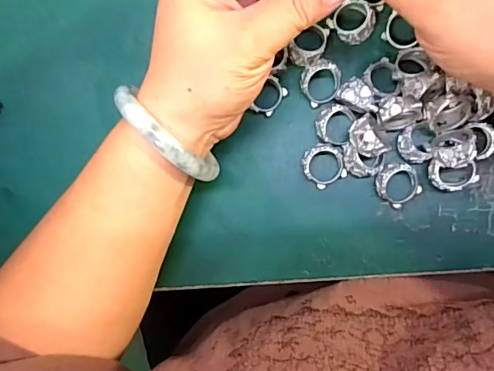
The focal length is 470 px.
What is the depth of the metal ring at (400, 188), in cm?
28.1
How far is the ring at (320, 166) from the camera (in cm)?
28.6
